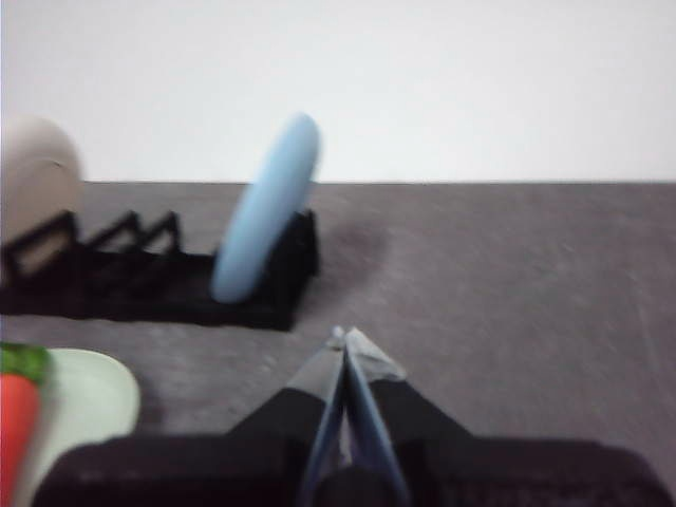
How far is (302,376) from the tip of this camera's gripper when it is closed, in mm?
33

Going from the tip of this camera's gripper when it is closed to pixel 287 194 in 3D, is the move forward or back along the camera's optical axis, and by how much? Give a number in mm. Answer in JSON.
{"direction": "forward", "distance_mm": 247}

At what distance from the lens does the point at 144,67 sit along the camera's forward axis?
0.785 meters

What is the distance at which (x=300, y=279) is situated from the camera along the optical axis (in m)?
0.491

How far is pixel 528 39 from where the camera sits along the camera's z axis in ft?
2.170

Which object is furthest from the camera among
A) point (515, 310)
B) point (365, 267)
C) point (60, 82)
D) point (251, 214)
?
point (60, 82)

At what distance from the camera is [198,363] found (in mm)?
417

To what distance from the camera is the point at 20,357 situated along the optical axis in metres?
0.380

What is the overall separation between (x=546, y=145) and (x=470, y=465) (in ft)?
2.446

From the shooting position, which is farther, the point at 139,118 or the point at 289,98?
the point at 139,118

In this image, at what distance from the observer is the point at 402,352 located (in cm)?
41.0

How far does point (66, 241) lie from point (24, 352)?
20.7 cm

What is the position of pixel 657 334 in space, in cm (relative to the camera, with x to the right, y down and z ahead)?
(26.4, 7.0, 40.6)

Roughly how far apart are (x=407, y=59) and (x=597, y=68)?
262mm

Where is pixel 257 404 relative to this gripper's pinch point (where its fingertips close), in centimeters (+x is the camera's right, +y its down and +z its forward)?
(-6.9, 9.2, 23.6)

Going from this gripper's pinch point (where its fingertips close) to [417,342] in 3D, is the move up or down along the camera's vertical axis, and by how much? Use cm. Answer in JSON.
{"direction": "down", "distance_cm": 5.5}

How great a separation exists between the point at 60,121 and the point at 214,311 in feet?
2.072

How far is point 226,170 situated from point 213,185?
0.035 metres

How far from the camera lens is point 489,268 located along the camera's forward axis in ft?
1.719

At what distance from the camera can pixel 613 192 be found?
2.249ft

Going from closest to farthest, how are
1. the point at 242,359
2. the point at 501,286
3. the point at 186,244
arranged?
1. the point at 242,359
2. the point at 501,286
3. the point at 186,244

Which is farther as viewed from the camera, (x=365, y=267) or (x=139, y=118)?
(x=139, y=118)

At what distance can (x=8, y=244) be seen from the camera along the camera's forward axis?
48.3 centimetres

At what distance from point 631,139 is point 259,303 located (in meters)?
0.589

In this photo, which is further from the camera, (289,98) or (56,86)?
(56,86)

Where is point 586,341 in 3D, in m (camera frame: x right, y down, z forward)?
(0.203, 0.076, 0.404)

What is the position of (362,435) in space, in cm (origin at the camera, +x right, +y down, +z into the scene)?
(0.3, 3.8, 9.9)
